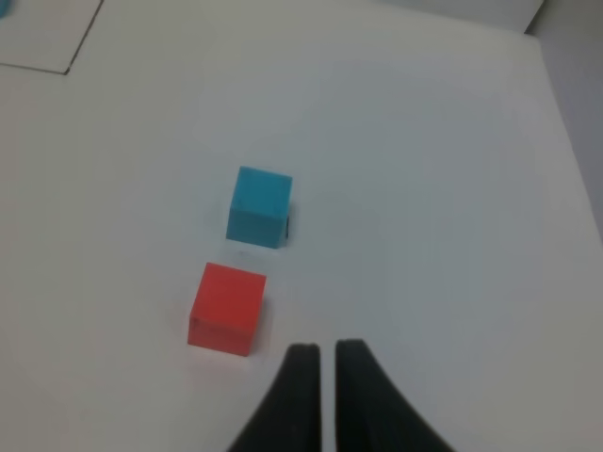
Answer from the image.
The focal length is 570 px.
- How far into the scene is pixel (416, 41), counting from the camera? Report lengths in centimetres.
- 64.9 centimetres
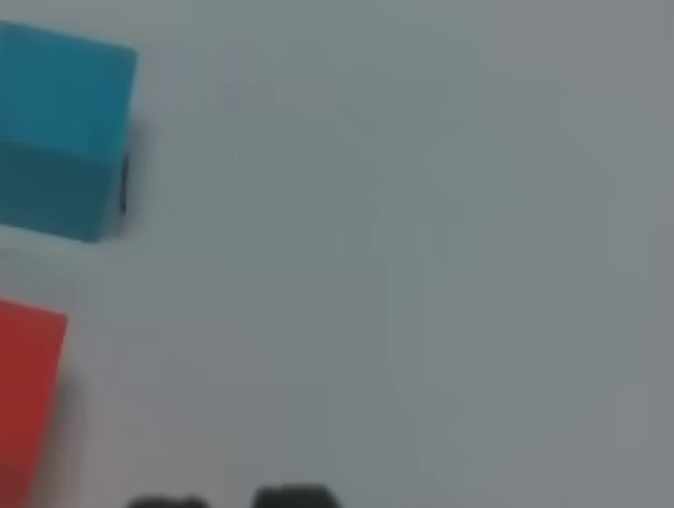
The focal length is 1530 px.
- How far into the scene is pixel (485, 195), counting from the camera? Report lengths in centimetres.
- 48.7 centimetres
